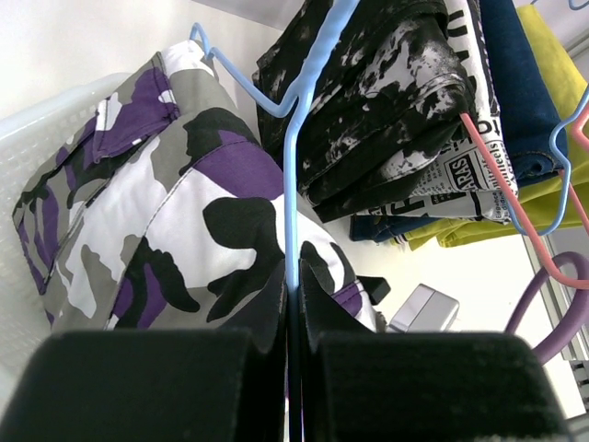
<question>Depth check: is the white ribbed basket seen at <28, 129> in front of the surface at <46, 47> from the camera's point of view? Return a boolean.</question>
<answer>True</answer>
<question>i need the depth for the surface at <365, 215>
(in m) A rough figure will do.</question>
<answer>0.54 metres</answer>
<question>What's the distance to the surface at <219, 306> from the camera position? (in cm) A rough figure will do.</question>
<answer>17 centimetres</answer>
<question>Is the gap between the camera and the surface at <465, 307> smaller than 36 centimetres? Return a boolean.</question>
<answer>False</answer>
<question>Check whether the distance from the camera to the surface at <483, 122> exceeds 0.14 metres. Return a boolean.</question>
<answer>True</answer>
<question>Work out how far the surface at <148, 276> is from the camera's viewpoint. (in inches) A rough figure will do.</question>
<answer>8 inches</answer>
